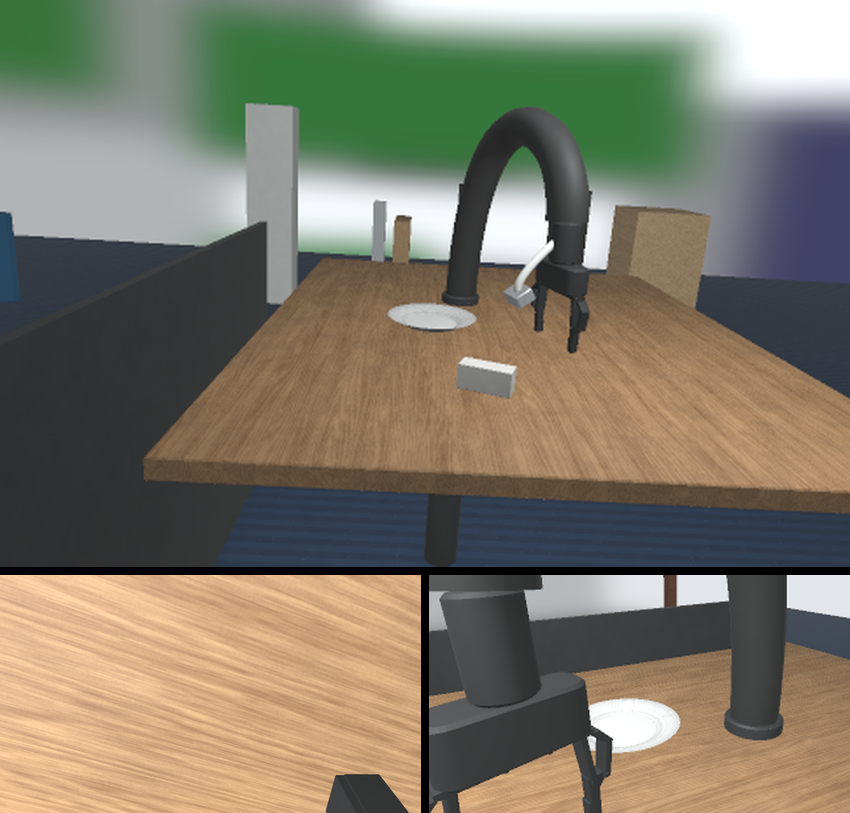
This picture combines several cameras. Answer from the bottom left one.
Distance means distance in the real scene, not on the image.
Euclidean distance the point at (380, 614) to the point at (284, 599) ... 0.03 m.
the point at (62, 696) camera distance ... 0.11 m.
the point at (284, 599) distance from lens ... 0.10 m.
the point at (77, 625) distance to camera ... 0.10 m.
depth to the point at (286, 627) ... 0.11 m.
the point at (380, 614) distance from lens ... 0.11 m.
